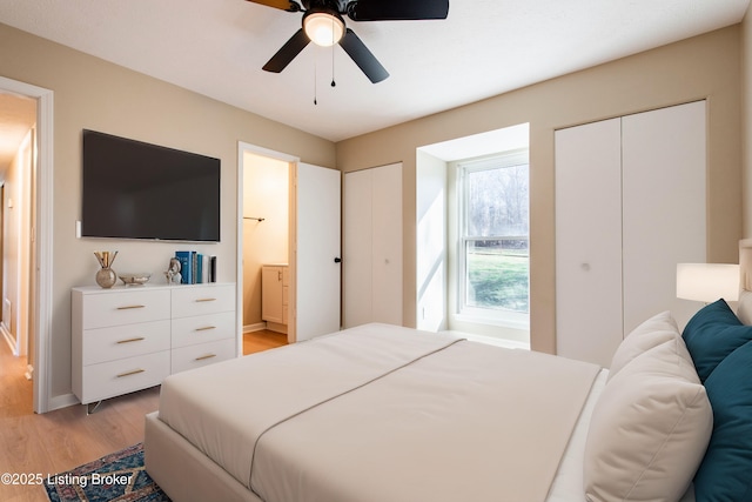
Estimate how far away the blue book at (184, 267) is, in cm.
300.4
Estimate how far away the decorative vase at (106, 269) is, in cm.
250.8
